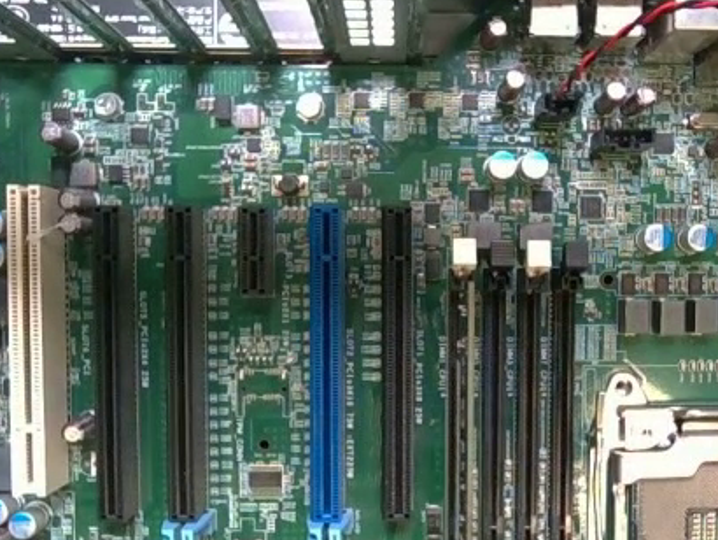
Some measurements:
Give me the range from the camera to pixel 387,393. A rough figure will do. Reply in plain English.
Around 8 inches.
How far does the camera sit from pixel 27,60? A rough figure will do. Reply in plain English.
Around 8 inches.
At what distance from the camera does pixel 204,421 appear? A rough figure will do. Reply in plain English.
8 inches from the camera.
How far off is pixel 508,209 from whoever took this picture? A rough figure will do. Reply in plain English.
I'd estimate 8 inches.
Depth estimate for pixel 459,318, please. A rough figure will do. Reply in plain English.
Its depth is about 8 inches.
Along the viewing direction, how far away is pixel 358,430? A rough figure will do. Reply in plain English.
8 inches or so.
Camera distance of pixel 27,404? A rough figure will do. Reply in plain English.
About 8 inches.
